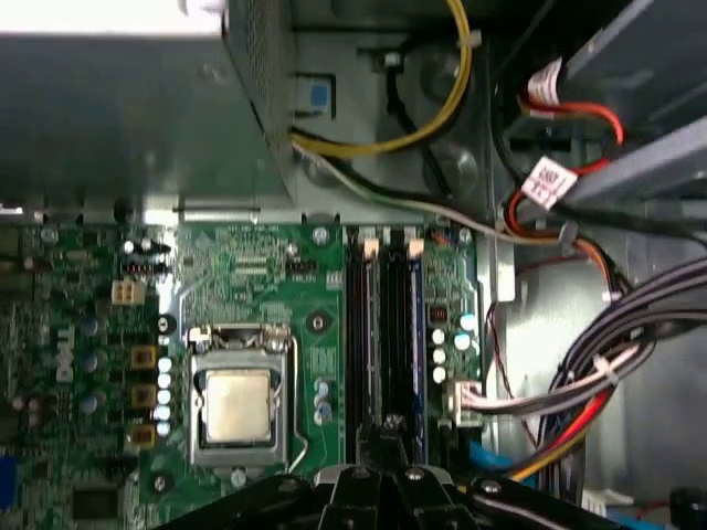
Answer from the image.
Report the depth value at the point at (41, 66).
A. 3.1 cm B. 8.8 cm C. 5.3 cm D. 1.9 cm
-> B
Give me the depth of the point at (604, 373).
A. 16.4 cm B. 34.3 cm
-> A
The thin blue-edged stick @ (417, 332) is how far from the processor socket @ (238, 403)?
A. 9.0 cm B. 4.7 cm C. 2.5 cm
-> A
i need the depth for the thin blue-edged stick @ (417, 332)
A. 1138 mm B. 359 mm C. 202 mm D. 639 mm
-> C
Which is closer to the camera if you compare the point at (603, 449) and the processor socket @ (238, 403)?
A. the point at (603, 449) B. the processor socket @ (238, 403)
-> B
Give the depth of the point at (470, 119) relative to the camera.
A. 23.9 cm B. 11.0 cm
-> A
